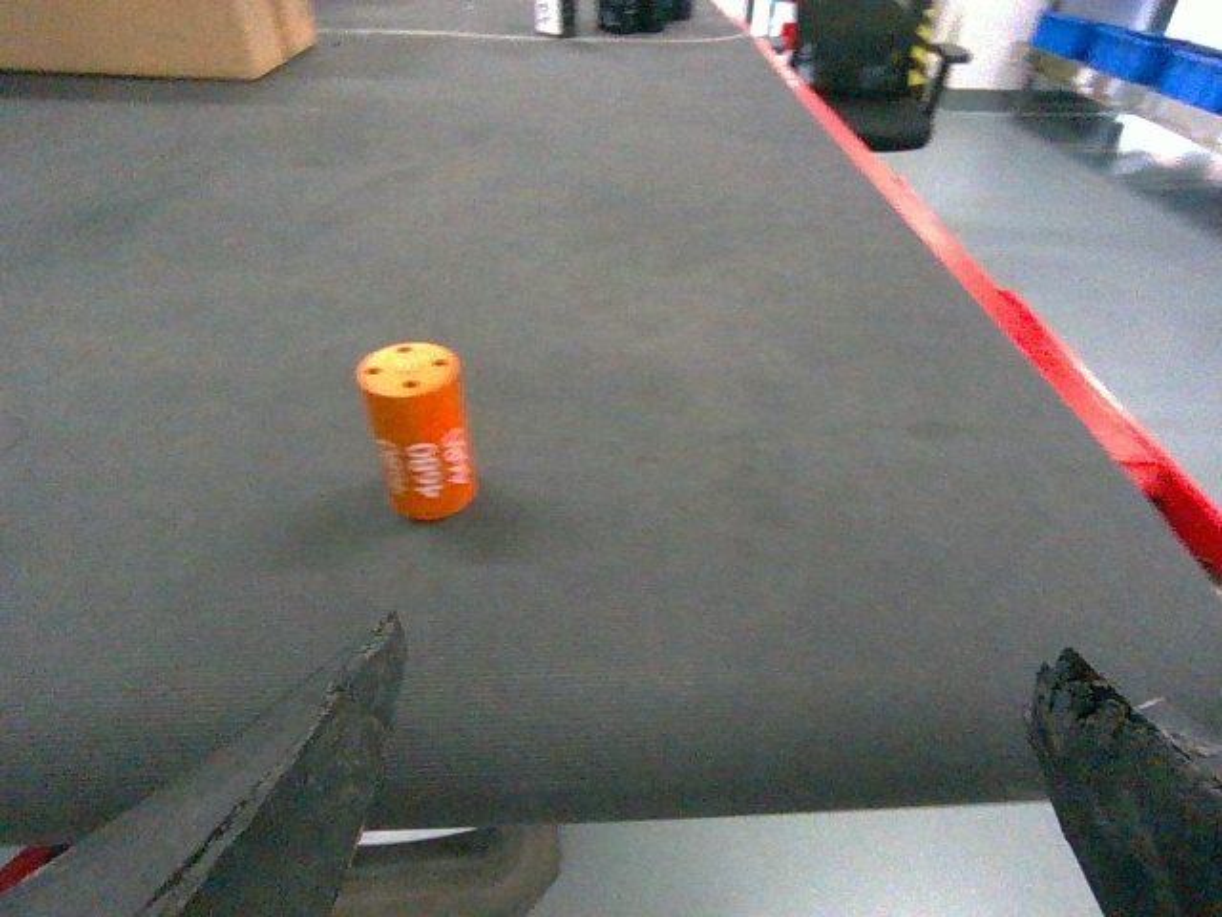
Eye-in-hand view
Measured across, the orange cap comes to four centimetres.
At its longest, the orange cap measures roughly nine centimetres.
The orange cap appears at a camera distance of thirty-five centimetres.
